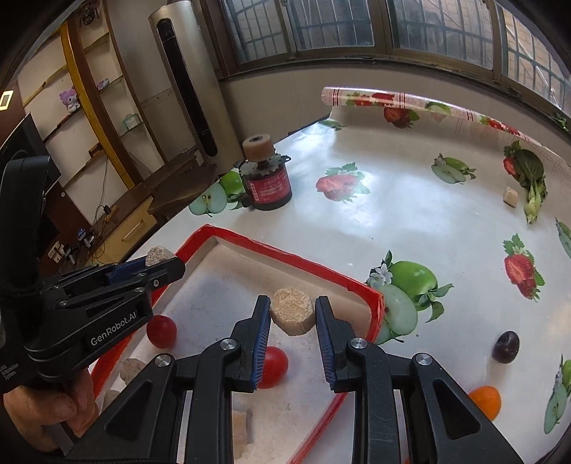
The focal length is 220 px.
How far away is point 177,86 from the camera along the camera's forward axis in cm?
118.5

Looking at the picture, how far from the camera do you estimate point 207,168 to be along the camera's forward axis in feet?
3.455

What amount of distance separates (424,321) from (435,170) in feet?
0.795

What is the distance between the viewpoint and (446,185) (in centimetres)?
24.7

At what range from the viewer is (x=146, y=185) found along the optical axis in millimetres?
1164

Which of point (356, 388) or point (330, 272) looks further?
point (330, 272)

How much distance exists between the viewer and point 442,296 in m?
0.160

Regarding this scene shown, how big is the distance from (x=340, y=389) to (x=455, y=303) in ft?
0.514

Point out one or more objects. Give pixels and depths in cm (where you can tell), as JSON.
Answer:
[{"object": "red label", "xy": [267, 181], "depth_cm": 24.6}, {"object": "dark plum", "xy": [506, 347]}, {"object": "orange", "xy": [486, 402]}, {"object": "fruit-print tablecloth", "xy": [410, 214], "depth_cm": 22.6}]

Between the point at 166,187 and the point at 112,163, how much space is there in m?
0.880

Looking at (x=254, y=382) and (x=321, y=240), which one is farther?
(x=321, y=240)

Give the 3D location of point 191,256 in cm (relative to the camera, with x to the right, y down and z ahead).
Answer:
(-11.3, 1.2, 23.0)

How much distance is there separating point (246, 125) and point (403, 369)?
6.813ft

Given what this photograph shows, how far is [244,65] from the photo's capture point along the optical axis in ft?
4.460

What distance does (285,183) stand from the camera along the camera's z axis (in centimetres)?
26.3

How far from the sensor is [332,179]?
0.294 m

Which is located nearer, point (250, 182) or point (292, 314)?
point (292, 314)

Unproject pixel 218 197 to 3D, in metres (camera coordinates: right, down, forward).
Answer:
(-0.104, -0.069, 0.297)
